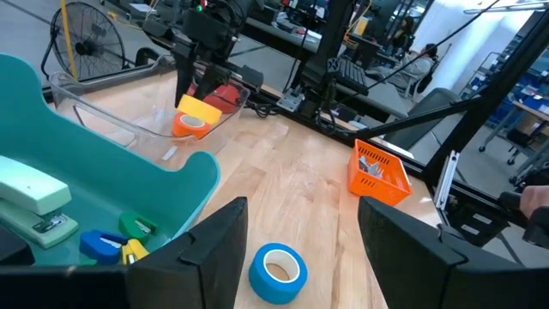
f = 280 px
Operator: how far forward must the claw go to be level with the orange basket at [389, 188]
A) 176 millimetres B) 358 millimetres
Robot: B) 358 millimetres
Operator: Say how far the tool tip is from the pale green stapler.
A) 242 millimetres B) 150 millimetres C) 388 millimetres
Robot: A) 242 millimetres
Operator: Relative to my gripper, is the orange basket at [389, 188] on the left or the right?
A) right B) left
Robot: A) right
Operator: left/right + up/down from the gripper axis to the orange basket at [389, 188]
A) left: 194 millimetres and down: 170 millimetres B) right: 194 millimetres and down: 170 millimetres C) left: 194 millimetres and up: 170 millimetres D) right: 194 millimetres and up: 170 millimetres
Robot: B) right: 194 millimetres and down: 170 millimetres
